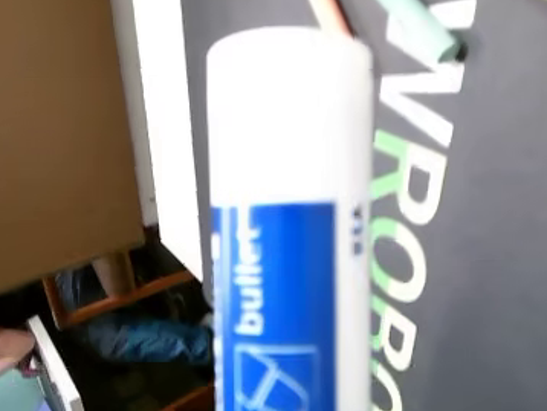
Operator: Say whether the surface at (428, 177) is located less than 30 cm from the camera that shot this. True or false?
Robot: True.
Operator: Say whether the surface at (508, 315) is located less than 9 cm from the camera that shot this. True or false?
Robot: False.
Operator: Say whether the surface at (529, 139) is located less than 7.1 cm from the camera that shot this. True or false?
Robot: False.
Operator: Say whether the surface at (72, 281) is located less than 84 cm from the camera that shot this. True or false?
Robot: False.
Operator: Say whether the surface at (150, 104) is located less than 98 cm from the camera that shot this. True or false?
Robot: True.
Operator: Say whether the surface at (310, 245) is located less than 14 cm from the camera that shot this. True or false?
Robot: True.
